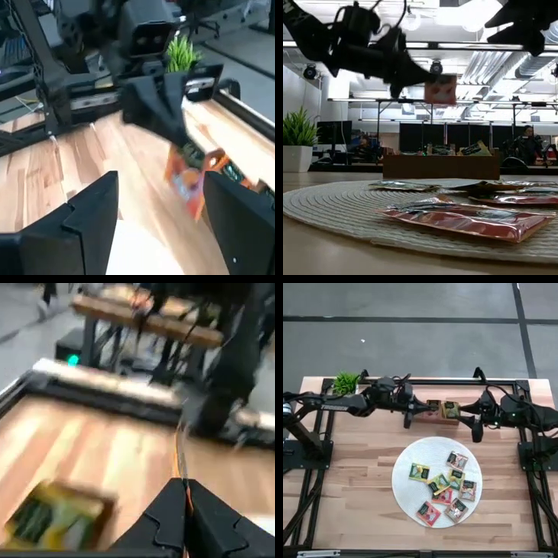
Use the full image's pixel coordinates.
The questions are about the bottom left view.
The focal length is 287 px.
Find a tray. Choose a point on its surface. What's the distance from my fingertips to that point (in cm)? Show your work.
Where the fingertips would meet: at (189, 494), depth ≈ 11.0 cm
Tray: at (59, 516), depth ≈ 26.5 cm
Forward = object depth - fingertip depth = 26.5 - 11.0 = 15.5 cm
Right of the fingertips ≈ -10.6 cm
Down from the fingertips ≈ 4.8 cm
Straight-line distance = √(forward² + right² + down²) = √(15.5² + (-10.6)² + 4.8²) = 19.4 cm
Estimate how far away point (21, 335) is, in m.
3.258
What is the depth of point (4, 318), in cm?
359.1
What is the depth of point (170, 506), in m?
0.080
